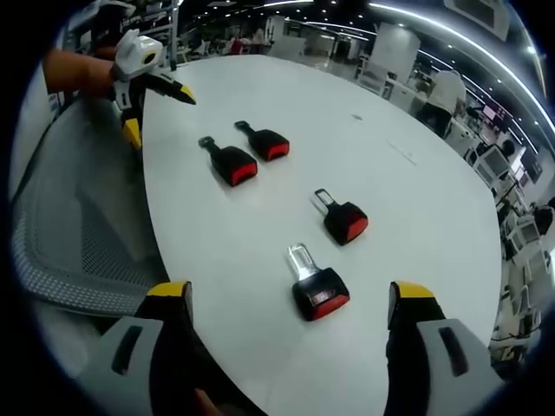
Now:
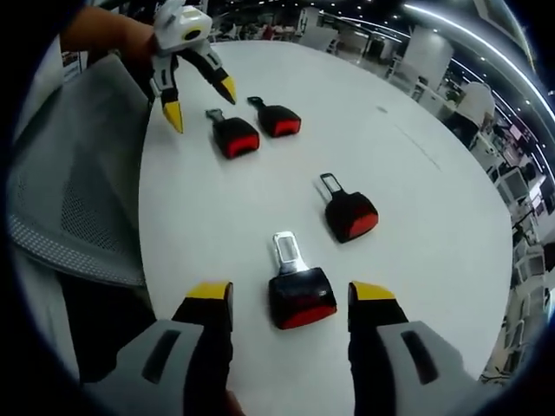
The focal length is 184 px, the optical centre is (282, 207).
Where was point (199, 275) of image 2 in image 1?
[231, 292]
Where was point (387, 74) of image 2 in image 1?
[356, 74]
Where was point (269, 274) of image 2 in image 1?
[290, 280]
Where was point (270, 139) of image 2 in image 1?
[265, 162]
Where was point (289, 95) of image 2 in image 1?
[271, 116]
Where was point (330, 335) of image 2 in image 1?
[347, 320]
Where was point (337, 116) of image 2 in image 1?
[318, 131]
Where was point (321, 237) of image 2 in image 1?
[324, 243]
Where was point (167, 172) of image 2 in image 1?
[178, 205]
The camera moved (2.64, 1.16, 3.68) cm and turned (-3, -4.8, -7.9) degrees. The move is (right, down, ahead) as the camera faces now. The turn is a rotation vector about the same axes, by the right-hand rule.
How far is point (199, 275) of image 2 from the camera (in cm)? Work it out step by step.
In image 1: (231, 292)
Lens distortion: too large to triangulate
Estimated depth ~ 15.0 cm
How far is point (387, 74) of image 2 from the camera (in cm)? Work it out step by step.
In image 1: (356, 74)
Lens distortion: too large to triangulate
Estimated depth ~ 187.7 cm
